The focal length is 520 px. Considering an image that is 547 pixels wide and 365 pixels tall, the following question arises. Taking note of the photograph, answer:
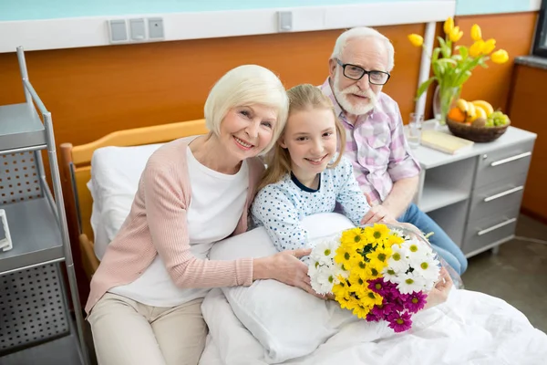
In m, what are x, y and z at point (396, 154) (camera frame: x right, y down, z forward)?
(0.49, -0.11, 2.06)

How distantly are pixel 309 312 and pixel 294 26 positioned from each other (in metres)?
1.50

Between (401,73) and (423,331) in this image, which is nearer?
(423,331)

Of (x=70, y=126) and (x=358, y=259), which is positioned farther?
(x=70, y=126)

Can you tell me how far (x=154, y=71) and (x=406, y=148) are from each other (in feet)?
3.55

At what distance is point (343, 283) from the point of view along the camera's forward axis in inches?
47.0

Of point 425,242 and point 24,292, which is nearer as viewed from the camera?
point 425,242

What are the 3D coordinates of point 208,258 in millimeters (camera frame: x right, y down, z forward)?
(-193, 225, 1530)

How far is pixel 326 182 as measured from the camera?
1565 millimetres

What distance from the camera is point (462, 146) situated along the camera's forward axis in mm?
2477

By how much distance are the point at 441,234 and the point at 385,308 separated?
3.28ft

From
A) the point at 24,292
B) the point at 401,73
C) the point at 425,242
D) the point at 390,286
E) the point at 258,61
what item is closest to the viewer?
the point at 390,286

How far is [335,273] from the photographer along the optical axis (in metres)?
1.20

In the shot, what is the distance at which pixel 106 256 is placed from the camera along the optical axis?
152 cm

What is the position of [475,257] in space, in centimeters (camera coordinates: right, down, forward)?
(112, 42, 288)

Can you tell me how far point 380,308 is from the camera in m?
1.19

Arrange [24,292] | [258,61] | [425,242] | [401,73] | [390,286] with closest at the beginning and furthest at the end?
[390,286], [425,242], [24,292], [258,61], [401,73]

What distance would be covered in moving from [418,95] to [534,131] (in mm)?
927

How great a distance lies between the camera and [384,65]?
6.00 feet

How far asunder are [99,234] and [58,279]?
0.34 m

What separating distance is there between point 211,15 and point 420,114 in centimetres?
113

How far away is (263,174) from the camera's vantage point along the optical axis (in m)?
1.56

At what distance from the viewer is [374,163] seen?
2006 mm
